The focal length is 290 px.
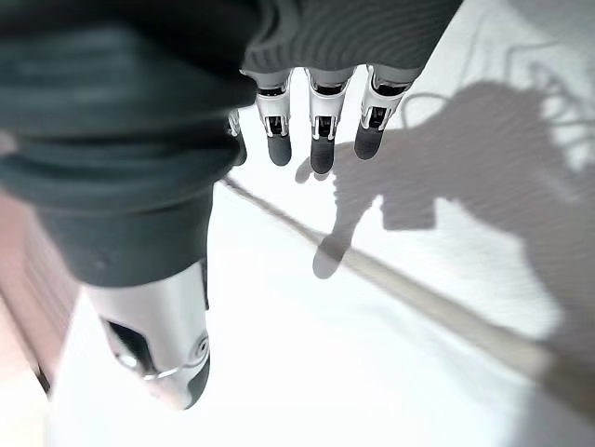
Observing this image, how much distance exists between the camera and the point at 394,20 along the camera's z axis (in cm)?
7.4

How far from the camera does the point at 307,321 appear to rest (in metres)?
0.278

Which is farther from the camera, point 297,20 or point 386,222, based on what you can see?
point 386,222

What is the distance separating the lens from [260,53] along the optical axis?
0.075 meters

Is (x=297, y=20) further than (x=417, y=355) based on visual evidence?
No

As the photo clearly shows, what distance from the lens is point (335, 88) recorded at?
150 millimetres

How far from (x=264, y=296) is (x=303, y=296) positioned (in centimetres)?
4.3

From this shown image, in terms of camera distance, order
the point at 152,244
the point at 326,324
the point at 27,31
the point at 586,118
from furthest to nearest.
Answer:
the point at 326,324, the point at 586,118, the point at 152,244, the point at 27,31

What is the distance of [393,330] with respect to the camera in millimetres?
245

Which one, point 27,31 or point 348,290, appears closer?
point 27,31

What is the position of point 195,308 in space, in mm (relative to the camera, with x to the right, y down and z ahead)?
(-22, 18, 75)

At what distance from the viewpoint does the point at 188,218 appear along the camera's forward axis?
0.063 m

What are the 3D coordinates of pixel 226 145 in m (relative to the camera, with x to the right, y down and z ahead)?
(-0.012, -0.020, 0.062)

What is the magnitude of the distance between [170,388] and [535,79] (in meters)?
0.280

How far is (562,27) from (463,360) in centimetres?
24.1

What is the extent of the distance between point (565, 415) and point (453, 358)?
0.074 metres

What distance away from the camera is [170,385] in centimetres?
8.1

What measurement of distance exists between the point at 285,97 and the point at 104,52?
0.122 meters

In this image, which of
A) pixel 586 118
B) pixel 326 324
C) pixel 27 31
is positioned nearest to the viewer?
pixel 27 31

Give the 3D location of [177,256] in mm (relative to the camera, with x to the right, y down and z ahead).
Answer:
(-24, 4, 65)

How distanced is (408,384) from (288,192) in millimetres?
199

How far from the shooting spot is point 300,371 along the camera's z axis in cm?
27.5

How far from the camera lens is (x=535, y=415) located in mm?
201
